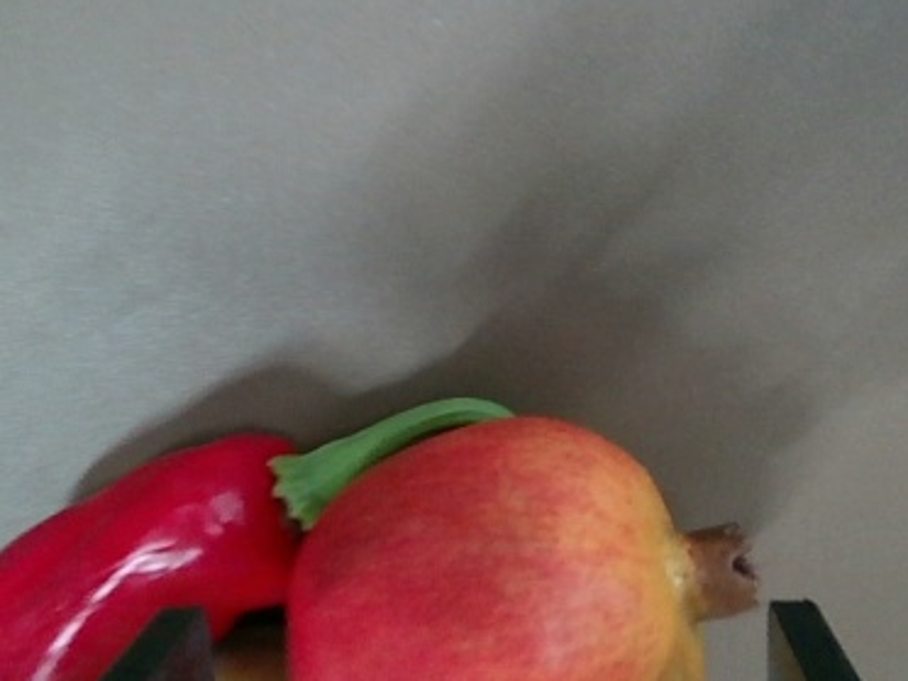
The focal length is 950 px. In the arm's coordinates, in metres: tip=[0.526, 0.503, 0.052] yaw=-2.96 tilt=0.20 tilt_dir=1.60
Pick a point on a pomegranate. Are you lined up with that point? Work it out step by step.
Pomegranate: pixel (496, 626)
Spot straight below the gripper: (490, 618)
Offset right in the image ≈ 0.003 m
Offset up in the image ≈ 0.009 m
Image right, in the arm's axes = (cos(yaw), sin(yaw)) = (cos(-2.96), sin(-2.96)) = (-0.984, -0.181)
Image up, in the arm's axes = (-sin(yaw), cos(yaw)) = (0.181, -0.984)
Move = offset right * image right + offset up * image up = 0.003 * (-0.984, -0.181) + 0.009 * (0.181, -0.984) = (-0.001, -0.009) m
Target = tip + move = (0.526, 0.503) + (-0.001, -0.009) = (0.525, 0.494) m
Distance to move = sqrt((-0.001)^2 + (-0.009)^2) = 0.009 m
Lined up (within 0.02 m)? 0.009 < 0.02, so yes
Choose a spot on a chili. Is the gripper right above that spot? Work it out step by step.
Chili: pixel (86, 601)
Spot straight below the gripper: (490, 618)
Offset right in the image ≈ -0.077 m
Offset up in the image ≈ -0.006 m
Image right, in the arm's axes = (cos(yaw), sin(yaw)) = (cos(-2.96), sin(-2.96)) = (-0.984, -0.181)
Image up, in the arm's axes = (-sin(yaw), cos(yaw)) = (0.181, -0.984)
Move = offset right * image right + offset up * image up = -0.077 * (-0.984, -0.181) + (-0.006) * (0.181, -0.984) = (0.075, 0.020) m
Target = tip + move = (0.526, 0.503) + (0.075, 0.020) = (0.601, 0.523) m
Distance to move = sqrt(0.075^2 + 0.020^2) = 0.078 m
Lined up (within 0.02 m)? 0.078 >= 0.02, so no
